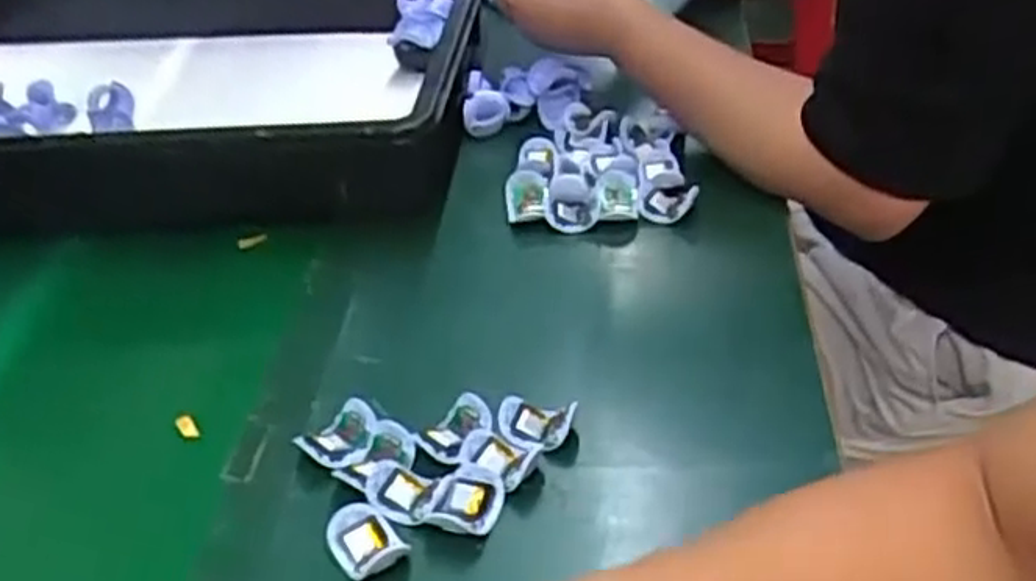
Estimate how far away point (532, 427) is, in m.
0.540
